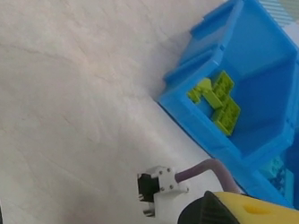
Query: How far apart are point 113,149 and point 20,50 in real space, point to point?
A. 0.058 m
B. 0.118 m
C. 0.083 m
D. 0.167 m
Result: D. 0.167 m
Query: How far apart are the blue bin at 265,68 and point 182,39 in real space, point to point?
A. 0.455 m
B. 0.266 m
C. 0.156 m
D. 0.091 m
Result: C. 0.156 m
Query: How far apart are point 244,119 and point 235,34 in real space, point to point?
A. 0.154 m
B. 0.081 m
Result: A. 0.154 m
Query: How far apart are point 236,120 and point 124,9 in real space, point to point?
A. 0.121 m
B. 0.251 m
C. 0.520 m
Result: B. 0.251 m
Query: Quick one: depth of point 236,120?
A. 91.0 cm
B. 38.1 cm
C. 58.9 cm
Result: C. 58.9 cm
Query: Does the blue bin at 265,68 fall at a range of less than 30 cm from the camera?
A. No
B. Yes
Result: A. No
